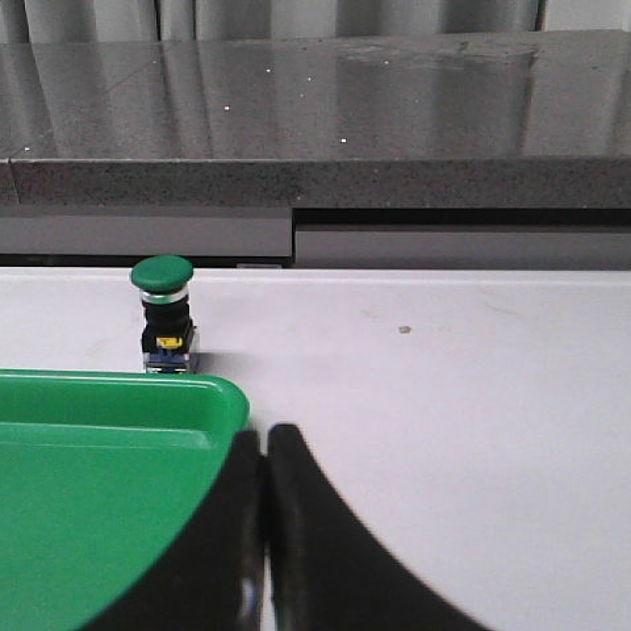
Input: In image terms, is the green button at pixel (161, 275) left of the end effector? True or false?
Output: True.
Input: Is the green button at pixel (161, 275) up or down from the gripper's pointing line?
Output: down
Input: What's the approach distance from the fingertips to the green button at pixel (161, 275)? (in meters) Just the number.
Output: 0.269
